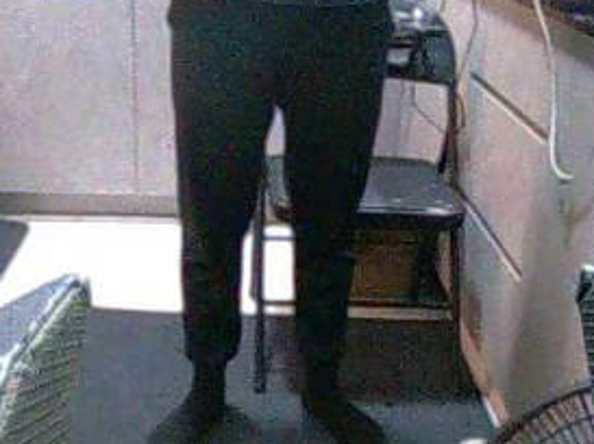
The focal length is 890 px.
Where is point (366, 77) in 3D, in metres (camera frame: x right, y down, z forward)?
(0.095, -0.201, 1.263)

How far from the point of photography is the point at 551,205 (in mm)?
1308

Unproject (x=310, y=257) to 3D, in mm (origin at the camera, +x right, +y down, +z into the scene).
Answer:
(18, 58, 1399)

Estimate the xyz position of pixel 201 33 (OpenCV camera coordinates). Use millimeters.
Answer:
(-129, -249, 1192)

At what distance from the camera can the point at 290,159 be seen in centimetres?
133.2

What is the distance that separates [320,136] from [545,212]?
1.156ft

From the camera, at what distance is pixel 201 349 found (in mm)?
1410

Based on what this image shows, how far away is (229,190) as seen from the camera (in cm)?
129.2

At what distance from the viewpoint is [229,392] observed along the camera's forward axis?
1548 millimetres

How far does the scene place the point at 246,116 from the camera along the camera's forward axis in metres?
1.244

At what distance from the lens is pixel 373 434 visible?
143.4 centimetres

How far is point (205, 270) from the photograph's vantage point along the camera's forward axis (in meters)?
1.354

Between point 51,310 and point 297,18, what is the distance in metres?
1.124

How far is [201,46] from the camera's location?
1.199 meters
